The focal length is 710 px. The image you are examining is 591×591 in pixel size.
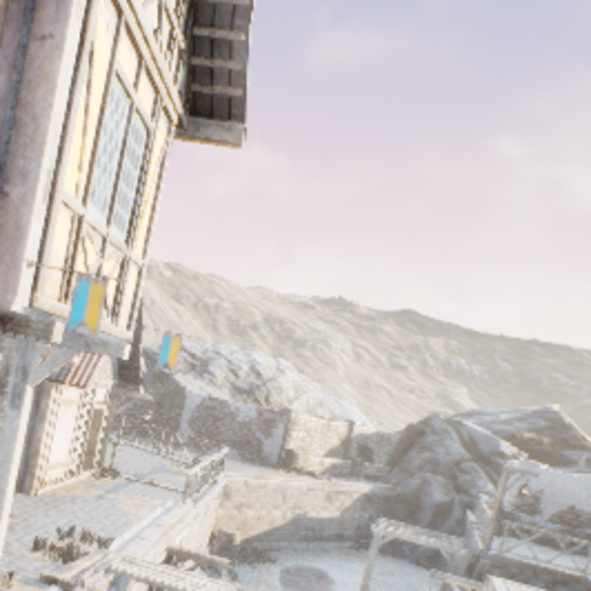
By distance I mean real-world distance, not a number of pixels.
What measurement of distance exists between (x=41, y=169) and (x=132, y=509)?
1367cm

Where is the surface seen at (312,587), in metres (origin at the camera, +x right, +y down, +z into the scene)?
(0.66, 11.37, 26.91)

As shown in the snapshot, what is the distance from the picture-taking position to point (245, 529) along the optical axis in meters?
30.4

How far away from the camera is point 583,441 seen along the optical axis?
48540 millimetres

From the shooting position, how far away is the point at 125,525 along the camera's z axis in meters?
15.6

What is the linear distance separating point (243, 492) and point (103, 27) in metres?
25.7

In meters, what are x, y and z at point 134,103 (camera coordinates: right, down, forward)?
(-1.77, -1.99, 7.87)

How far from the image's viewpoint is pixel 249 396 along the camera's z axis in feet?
148

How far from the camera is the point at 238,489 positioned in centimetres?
2978

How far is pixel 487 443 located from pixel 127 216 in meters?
37.4

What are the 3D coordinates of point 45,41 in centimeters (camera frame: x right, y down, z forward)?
(-205, -202, 592)

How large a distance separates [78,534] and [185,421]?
2417cm

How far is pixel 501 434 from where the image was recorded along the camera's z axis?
46.4 meters

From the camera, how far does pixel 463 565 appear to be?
99.5 ft

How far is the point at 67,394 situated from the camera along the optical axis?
17.9 metres

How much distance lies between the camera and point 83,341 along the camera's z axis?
8.89 meters
